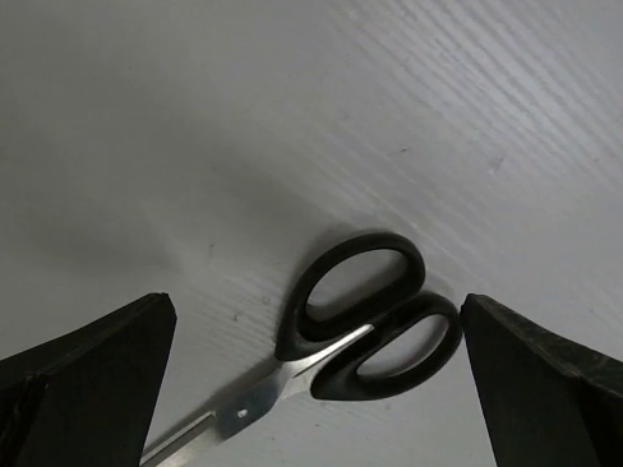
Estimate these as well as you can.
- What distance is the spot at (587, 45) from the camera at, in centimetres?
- About 15.9 cm from the camera.
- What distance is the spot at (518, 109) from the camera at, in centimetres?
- About 16.3 cm from the camera.
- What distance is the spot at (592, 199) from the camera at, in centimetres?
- About 17.7 cm from the camera.
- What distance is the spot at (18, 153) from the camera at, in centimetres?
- About 14.9 cm from the camera.
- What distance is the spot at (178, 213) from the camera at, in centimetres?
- About 16.0 cm from the camera.
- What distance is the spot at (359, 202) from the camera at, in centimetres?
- About 16.7 cm from the camera.
